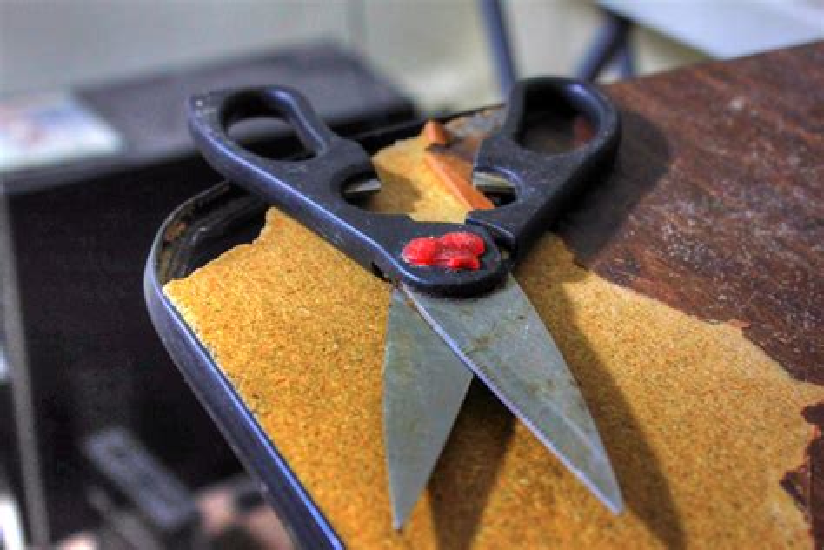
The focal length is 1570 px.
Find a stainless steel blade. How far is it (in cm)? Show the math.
Position in the image: (418, 402)
Endpoints: (398, 528), (405, 296)
Apparent size = √((405 - 398)² + (528 - 296)²) = 232 px
Actual size ≈ 6.7 cm
Depth = focal length × actual size / apparent size = 1570 × 6.7 / 232 = 45.3 cm
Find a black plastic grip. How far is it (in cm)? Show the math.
Position in the image: (325, 188)
Endpoints: (193, 98), (485, 289)
Apparent size = √((485 - 193)² + (289 - 98)²) = 349 px
Actual size ≈ 11.9 cm
Depth = focal length × actual size / apparent size = 1570 × 11.9 / 349 = 53.5 cm
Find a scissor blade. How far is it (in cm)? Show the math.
Position in the image: (525, 376)
Endpoints: (409, 288), (623, 507)
Apparent size = √((623 - 409)² + (507 - 288)²) = 306 px
Actual size ≈ 9.0 cm
Depth = focal length × actual size / apparent size = 1570 × 9.0 / 306 = 46.2 cm
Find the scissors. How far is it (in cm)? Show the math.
Position in the image: (444, 268)
Endpoints: (287, 87), (621, 509)
Apparent size = √((621 - 287)² + (509 - 87)²) = 538 px
Actual size ≈ 16.9 cm
Depth = focal length × actual size / apparent size = 1570 × 16.9 / 538 = 49.3 cm
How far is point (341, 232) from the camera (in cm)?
51.5
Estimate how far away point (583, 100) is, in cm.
59.1
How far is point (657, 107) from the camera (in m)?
0.624
